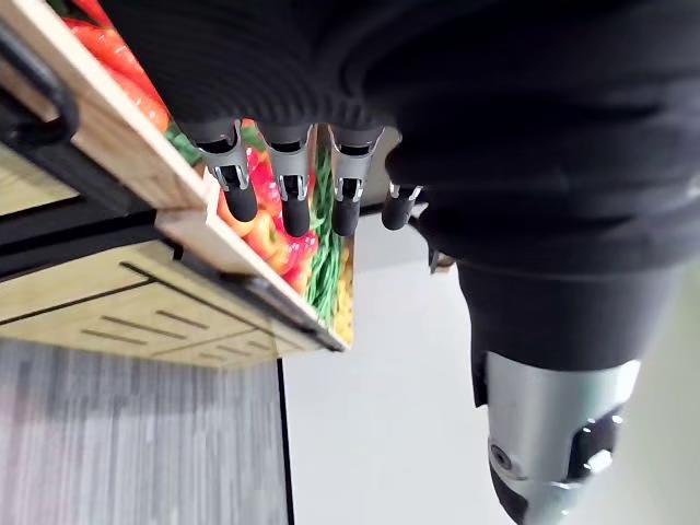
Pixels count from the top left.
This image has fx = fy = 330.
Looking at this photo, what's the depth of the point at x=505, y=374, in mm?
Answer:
about 123 mm
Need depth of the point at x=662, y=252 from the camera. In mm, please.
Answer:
about 70 mm
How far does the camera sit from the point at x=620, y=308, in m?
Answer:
about 0.081 m
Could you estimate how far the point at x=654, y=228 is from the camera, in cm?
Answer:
about 6.8 cm
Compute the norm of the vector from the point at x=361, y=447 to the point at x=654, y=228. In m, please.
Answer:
about 2.122 m
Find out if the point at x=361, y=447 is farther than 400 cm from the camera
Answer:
no
